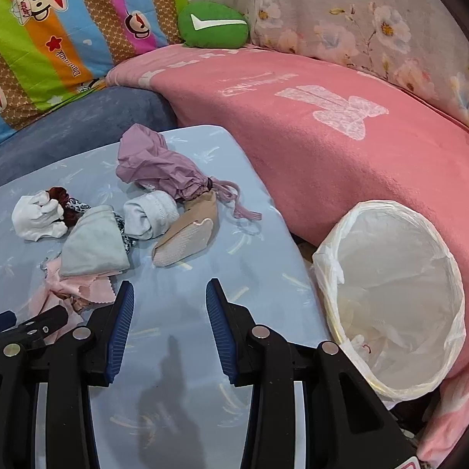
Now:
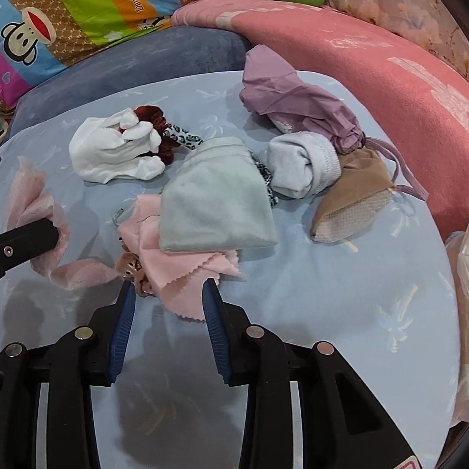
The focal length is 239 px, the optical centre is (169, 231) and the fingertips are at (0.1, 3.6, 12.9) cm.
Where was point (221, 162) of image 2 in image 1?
[94, 223]
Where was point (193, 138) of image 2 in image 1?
[85, 206]
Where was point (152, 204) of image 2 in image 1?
[60, 253]
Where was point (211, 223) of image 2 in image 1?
[85, 260]
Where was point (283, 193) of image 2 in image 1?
[134, 237]
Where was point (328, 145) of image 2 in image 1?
[164, 198]
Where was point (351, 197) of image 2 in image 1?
[171, 234]
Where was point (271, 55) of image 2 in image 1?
[135, 135]
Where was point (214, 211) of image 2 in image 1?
[89, 253]
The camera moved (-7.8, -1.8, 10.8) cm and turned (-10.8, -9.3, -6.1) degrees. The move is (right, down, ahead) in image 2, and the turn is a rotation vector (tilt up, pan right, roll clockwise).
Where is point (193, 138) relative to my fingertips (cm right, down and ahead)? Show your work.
Same point in image 1: (85, 206)
Lens distortion: too large to triangulate
Estimated depth ≈ 20.2 cm
Right of the camera ≈ 2.2 cm
Down from the camera ≈ -8.3 cm
Offset = (right, down, depth) - fingertips = (2.2, -8.3, 20.2) - (0.1, 3.6, 12.9) = (2.1, -11.9, 7.3) cm
If I closed now, would that point be between the fingertips? no
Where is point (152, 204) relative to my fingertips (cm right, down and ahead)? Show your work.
Same point in image 1: (60, 253)
Lens distortion: too large to triangulate
Estimated depth ≈ 16.8 cm
Right of the camera = (x - centre x) · depth / focal length = (152 - 169) · 16.8 / 239 = -1.2 cm
Down from the camera = (y - centre y) · depth / focal length = (204 - 231) · 16.8 / 239 = -1.9 cm
Offset = (right, down, depth) - fingertips = (-1.2, -1.9, 16.8) - (0.1, 3.6, 12.9) = (-1.3, -5.5, 3.9) cm
If I closed now, would that point be between the fingertips? no
